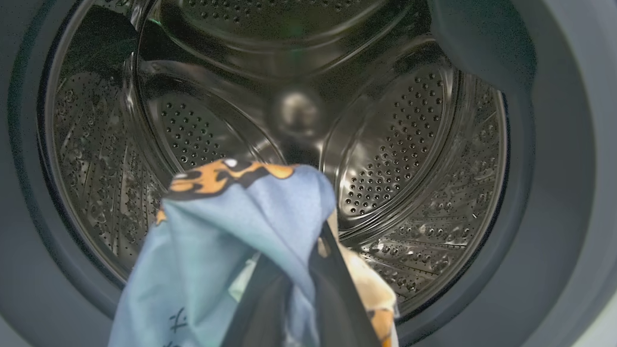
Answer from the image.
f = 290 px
A string stretched from the point at (599, 204) to the point at (27, 208) would measure twenty-nine centimetres.
Of the point at (101, 235) and the point at (63, 222), the more distant from the viewpoint is the point at (101, 235).
The direct distance between the point at (21, 103) and the point at (478, 343) works out to thirty centimetres.
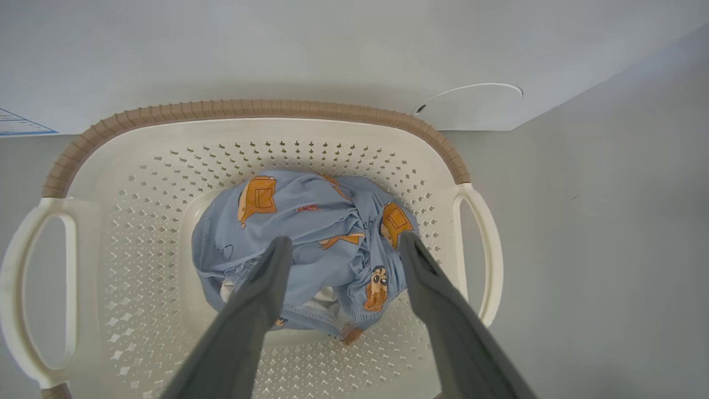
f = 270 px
A string stretched from the clothes near (310, 216) to the basket near (249, 108) would measure eleven centimetres.
Of the clothes near (310, 216) and the point at (586, 344), the more distant from the viewpoint is the point at (586, 344).
The direct distance between the point at (343, 217) and the point at (465, 77) works out to sixteen centimetres.
